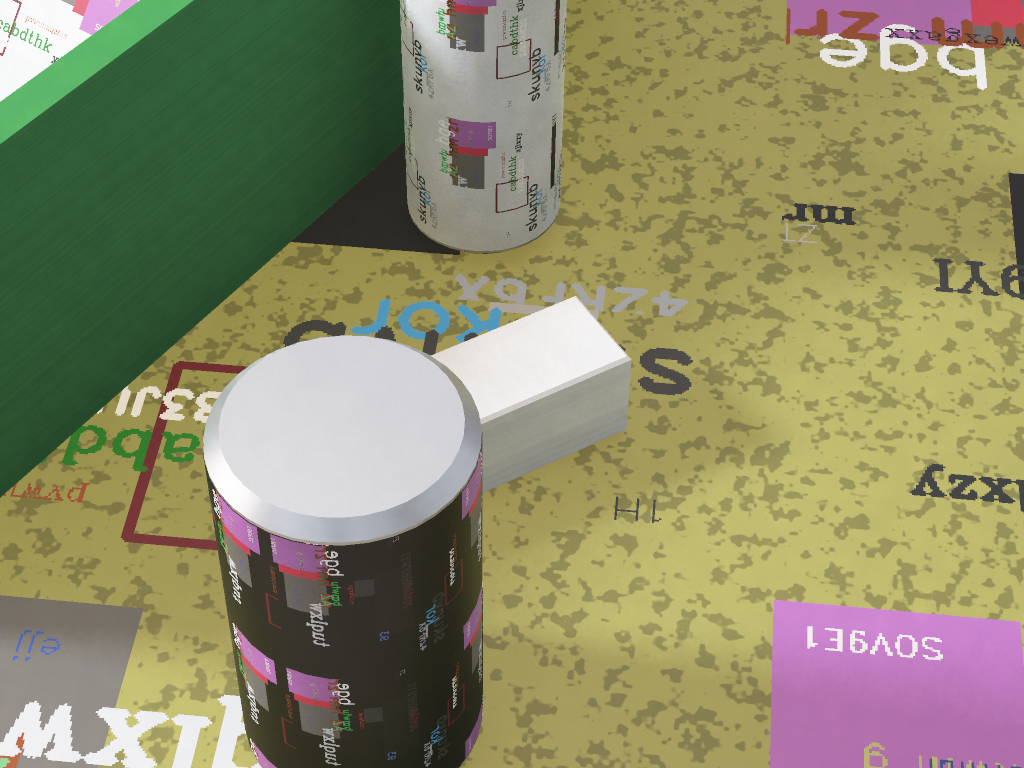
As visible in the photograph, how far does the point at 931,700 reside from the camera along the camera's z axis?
0.578 m

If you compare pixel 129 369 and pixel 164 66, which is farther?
pixel 129 369

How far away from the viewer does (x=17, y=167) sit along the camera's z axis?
56.6 centimetres

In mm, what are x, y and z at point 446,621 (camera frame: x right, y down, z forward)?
(-16, 58, 503)

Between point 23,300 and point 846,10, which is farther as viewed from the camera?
point 846,10

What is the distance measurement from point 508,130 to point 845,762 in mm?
228

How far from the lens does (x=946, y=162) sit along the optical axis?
2.420 feet

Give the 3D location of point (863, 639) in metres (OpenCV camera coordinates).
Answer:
(0.101, 0.074, 0.592)

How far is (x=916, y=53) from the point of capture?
0.781 metres

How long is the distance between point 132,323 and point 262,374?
0.537ft

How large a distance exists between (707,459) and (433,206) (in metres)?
0.131

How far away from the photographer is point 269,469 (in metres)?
0.474

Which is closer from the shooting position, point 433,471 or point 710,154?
point 433,471

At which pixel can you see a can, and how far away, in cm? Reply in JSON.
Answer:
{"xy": [351, 554], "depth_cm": 46.7}

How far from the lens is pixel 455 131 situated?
66.0cm

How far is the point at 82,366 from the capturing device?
2.077 ft

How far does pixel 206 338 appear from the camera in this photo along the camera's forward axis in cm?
67.4

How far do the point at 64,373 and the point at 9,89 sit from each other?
0.096 metres
